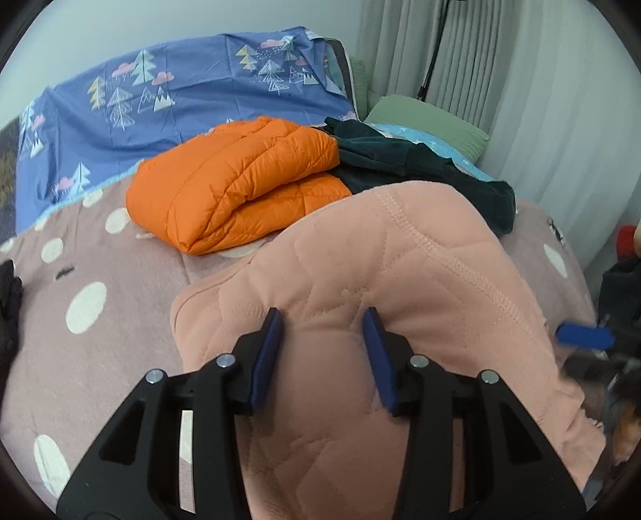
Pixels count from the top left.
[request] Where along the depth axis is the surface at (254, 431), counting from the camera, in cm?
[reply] Maybe 7.8 centimeters.
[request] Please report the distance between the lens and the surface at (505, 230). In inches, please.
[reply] 10.3 inches or so.
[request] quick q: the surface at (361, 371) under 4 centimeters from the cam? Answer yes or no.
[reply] no
